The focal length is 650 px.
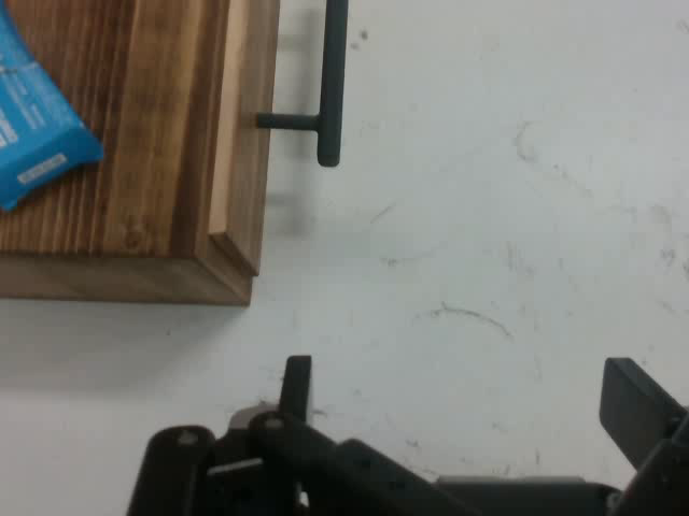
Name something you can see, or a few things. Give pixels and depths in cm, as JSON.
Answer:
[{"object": "black handle", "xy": [332, 81], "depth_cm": 42.3}]

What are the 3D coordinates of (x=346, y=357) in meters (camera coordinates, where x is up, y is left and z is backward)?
(-0.070, -0.001, -0.455)

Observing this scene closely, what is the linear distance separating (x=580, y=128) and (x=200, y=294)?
0.988 ft

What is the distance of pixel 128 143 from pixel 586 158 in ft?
1.053

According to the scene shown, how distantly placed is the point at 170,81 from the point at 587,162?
0.300 metres

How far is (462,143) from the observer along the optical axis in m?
0.488

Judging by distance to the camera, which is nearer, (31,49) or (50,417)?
(31,49)

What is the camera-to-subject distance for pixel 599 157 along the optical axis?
0.481 m

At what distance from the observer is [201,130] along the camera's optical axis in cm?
35.2

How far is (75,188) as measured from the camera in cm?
34.6

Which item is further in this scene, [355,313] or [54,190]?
[355,313]

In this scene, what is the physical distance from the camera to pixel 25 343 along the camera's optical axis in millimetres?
467

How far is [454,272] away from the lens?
466mm

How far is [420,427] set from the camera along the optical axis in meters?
0.442

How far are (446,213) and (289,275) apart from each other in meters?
0.123

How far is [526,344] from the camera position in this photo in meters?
0.452

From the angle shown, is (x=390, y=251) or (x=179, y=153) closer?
(x=179, y=153)

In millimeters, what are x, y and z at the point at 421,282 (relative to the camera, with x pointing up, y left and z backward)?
(-18, -55, -465)
